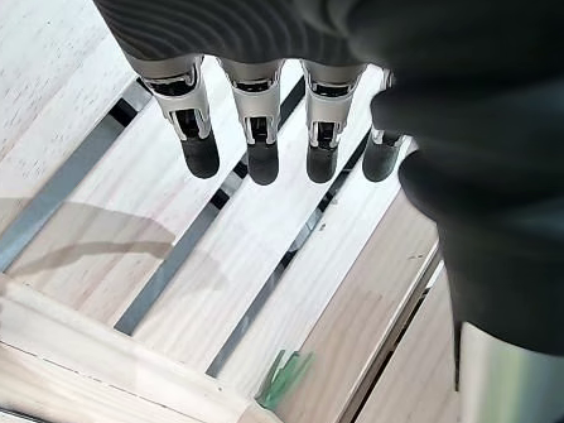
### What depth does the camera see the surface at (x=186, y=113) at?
142 mm, roughly.

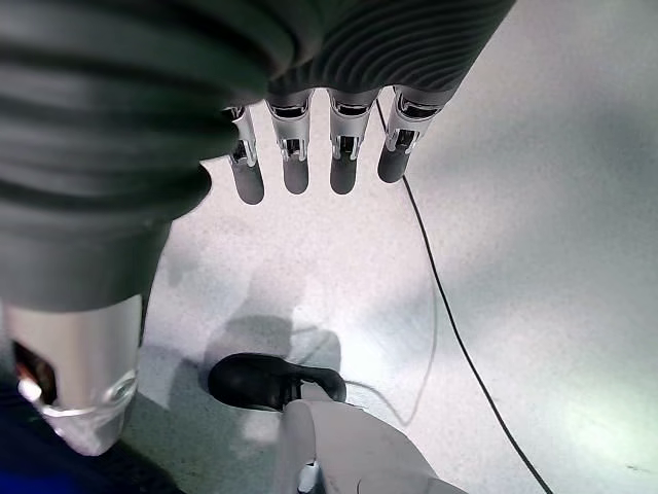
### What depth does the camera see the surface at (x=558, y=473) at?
483 mm, roughly.

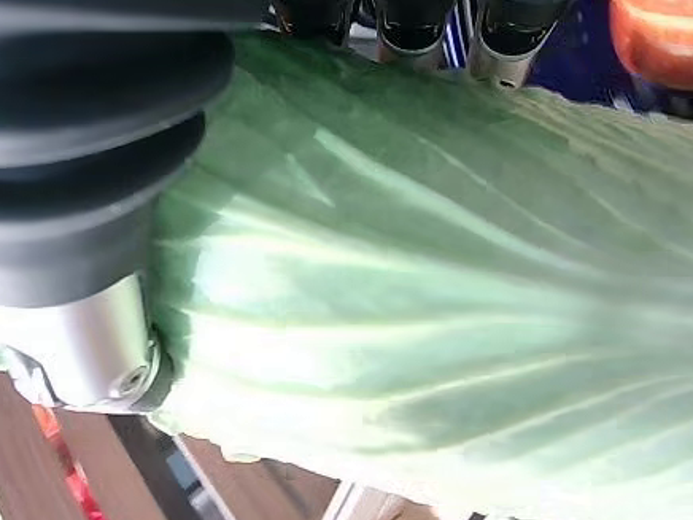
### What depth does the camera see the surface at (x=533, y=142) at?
98 mm, roughly.

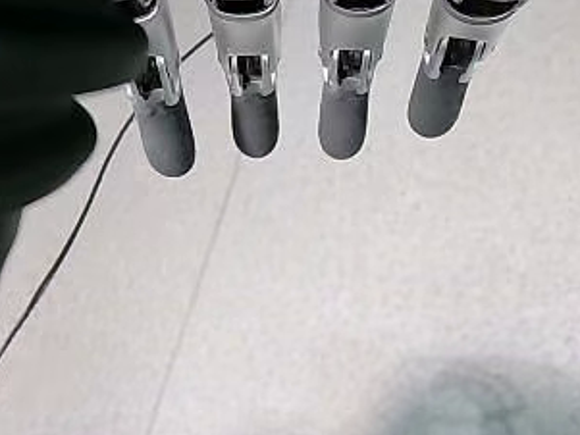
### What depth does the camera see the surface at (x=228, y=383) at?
616 mm, roughly.

